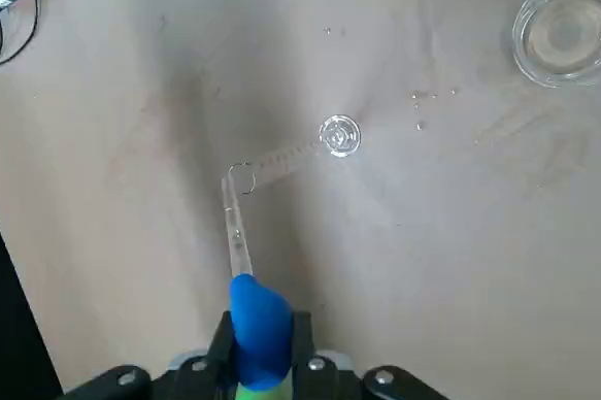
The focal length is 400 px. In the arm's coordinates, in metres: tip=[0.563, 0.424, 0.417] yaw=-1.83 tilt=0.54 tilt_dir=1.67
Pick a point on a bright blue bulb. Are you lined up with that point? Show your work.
Bright blue bulb: at (256, 322)
Spot straight below the gripper: (447, 147)
Error right in the picture ≈ 0.006 m, ignoring height (the point only appears left of the landing spot because of the viewpoint)
Error up in the picture ≈ 0.016 m, ignoring height (the point only appears below the landing spot because of the viewpoint)
Picture right, in the arm's axes = (cos(yaw), sin(yaw)) = (cos(-1.83), sin(-1.83)) = (-0.256, -0.967)
Picture up, in the arm's axes = (-sin(yaw), cos(yaw)) = (0.967, -0.256)
Move = error right × picture right + error up × picture up = 0.006 × (-0.256, -0.967) + 0.016 × (0.967, -0.256) = (0.014, -0.010) m
Target = tip + move = (0.563, 0.424) + (0.014, -0.010) = (0.577, 0.414) m
Length of the move = √(0.014² + (-0.010)²) = 0.017 m
Lined up (within 0.02 m)? 0.017 < 0.02, so yes
